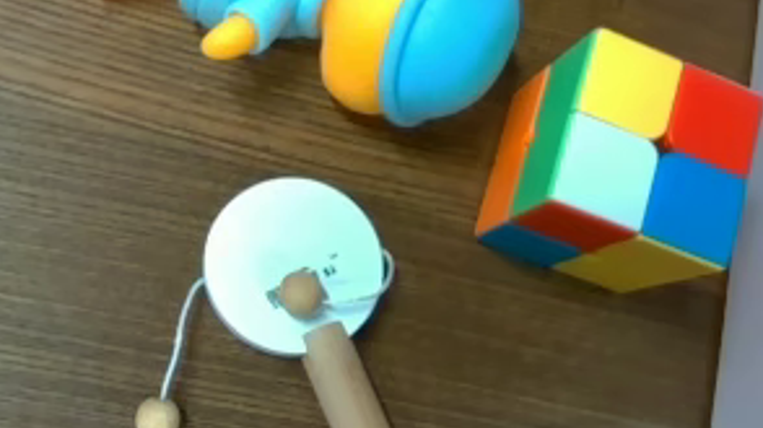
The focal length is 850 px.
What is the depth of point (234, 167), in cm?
24.7
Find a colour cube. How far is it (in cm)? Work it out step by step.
Location: (613, 198)
Opposite edges: (507, 125), (741, 203)
Size in the image = sqrt((741 - 507)^2 + (203 - 125)^2) = 247 px
Actual size ≈ 6.5 cm
Depth = focal length * actual size / size in the image = 850 * 6.5 / 247 = 22.4 cm
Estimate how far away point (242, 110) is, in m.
0.251
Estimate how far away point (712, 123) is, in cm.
21.4
